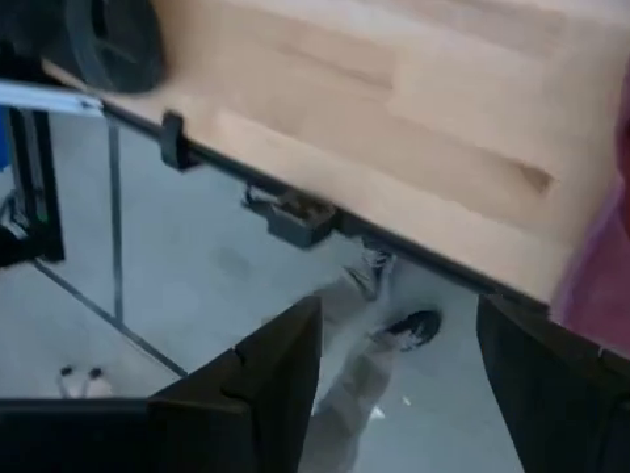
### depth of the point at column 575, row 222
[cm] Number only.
29.1

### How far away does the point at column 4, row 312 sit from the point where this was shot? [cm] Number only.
315.9

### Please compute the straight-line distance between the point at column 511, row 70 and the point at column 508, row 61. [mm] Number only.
6

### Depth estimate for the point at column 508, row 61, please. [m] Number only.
0.280

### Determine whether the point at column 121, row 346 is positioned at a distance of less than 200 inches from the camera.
Yep

